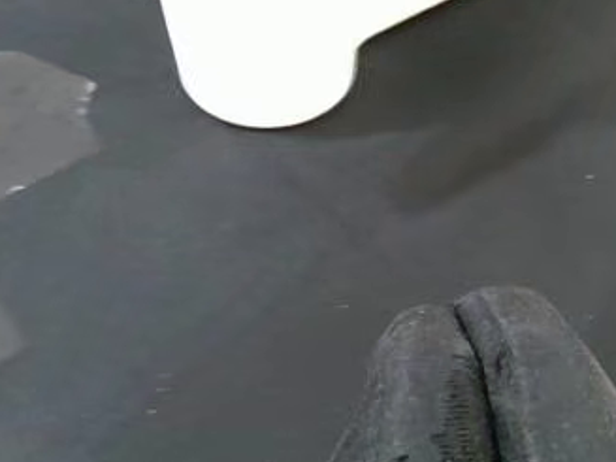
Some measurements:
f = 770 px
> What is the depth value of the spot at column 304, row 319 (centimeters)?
Roughly 23.2 cm.
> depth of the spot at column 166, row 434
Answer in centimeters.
Its depth is about 21.1 cm.
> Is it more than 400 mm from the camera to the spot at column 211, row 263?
No
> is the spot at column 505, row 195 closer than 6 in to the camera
No
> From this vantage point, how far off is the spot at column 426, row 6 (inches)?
About 11.9 in from the camera.
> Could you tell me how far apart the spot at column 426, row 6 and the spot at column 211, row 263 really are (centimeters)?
That's roughly 13.9 cm.
